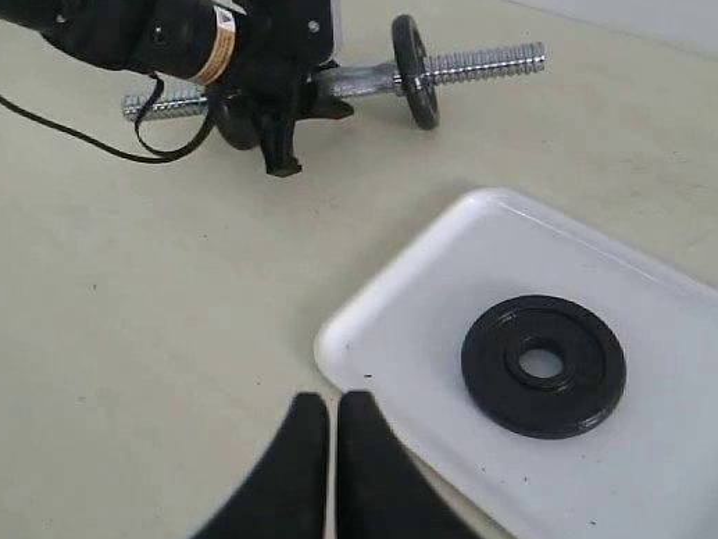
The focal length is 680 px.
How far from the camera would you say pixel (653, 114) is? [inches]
21.4 in.
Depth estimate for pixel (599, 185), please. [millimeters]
508 mm.
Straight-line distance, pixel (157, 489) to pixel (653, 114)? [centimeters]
45.3 cm.
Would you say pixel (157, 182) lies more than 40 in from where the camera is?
No.
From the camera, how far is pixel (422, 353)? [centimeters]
44.4 cm.
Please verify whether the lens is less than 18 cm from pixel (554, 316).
No.
